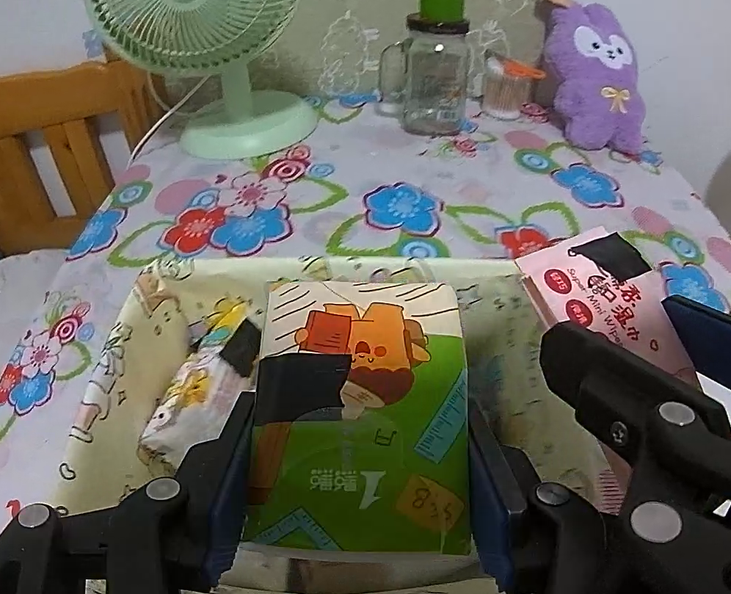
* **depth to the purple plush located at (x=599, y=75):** 18.2 inches
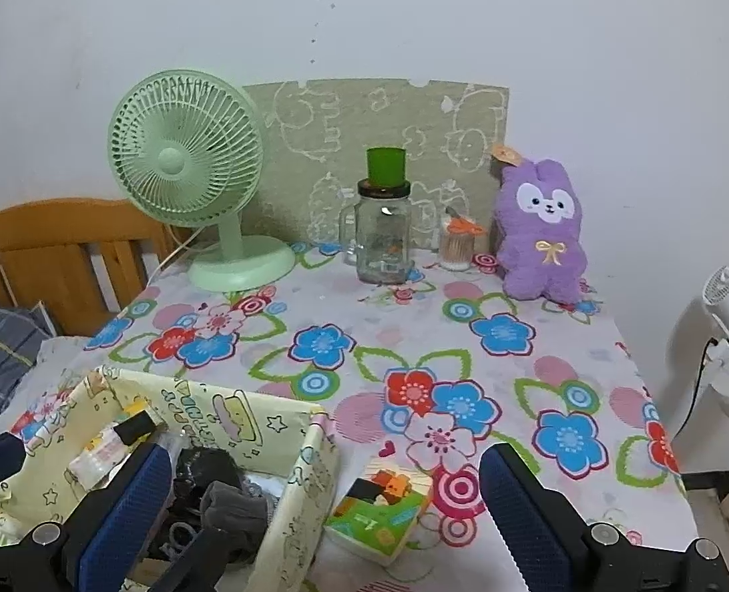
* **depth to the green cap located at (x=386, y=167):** 20.4 inches
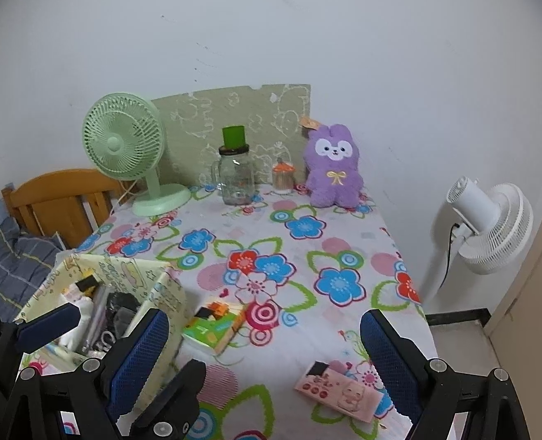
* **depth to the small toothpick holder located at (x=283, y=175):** 24.8 inches
